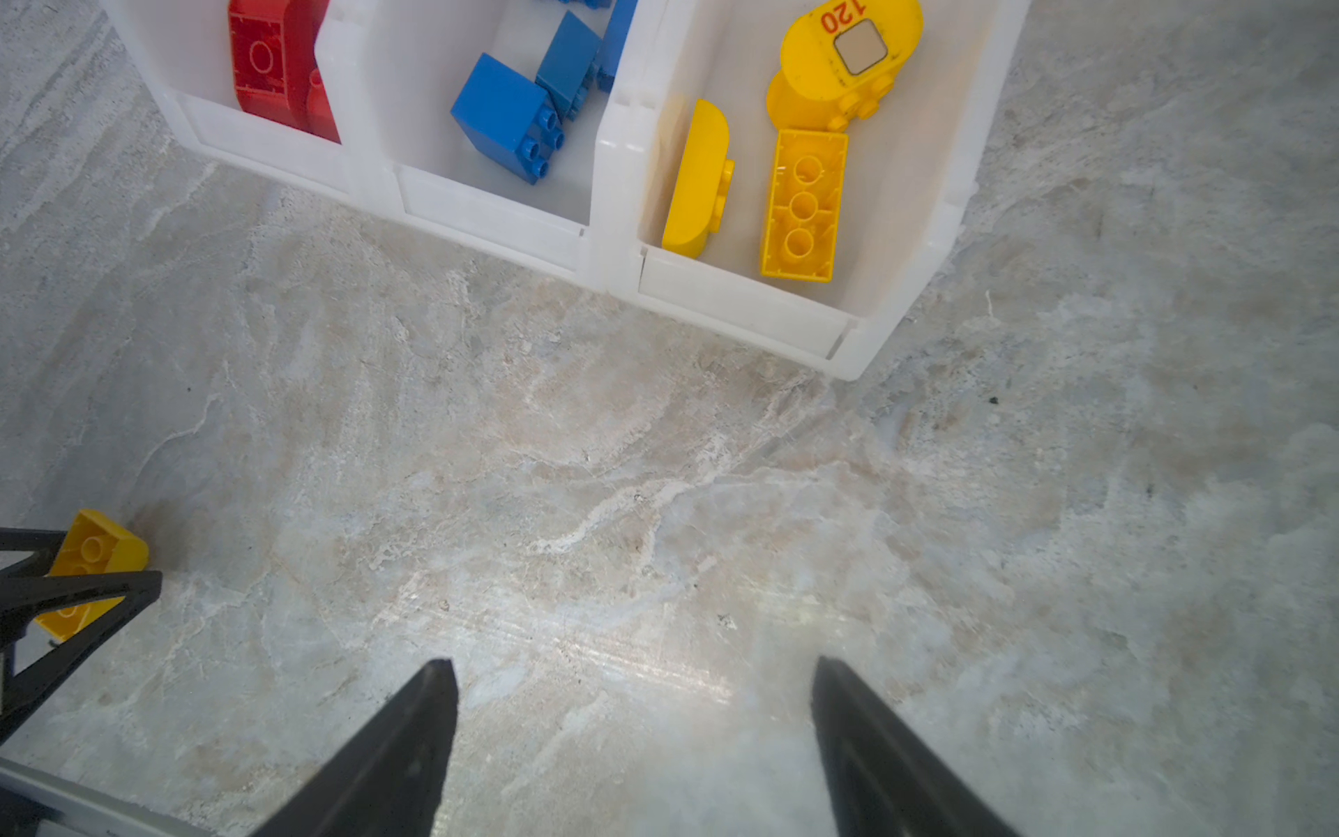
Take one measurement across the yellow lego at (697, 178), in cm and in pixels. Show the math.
True span ≈ 2.5 cm
Opposite edges: (678, 174), (729, 186)
Span in the image = √((729 - 678)² + (186 - 174)²) = 52 px
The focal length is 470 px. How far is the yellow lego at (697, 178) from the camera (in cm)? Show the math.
Distance from the camera = focal length × true span / span in the image = 470 × 2.5 / 52 = 22.6 cm
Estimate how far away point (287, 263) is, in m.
0.273
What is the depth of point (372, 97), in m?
0.195
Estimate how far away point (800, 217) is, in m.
0.225
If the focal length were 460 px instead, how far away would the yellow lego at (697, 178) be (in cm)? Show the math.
Distance from the camera = focal length × true span / span in the image = 460 × 2.5 / 52 = 22.1 cm
